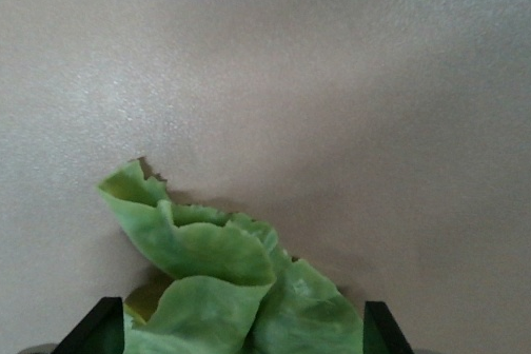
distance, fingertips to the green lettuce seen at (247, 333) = 1.4 centimeters
